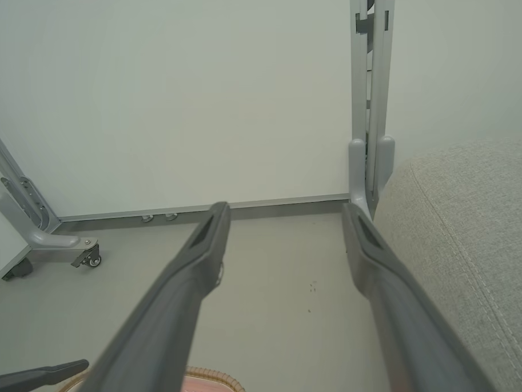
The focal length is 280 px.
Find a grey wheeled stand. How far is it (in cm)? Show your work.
Location: (43, 241)
Opposite edges: (0, 212), (101, 262)
Size in the image = sqrt((101 - 0)^2 + (262 - 212)^2) = 113 px
Actual size ≈ 28.6 cm
Distance = focal length * actual size / size in the image = 280 * 28.6 / 113 = 70.9 cm
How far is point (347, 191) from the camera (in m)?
0.763
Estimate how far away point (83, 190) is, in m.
0.825
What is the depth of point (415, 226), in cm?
31.5
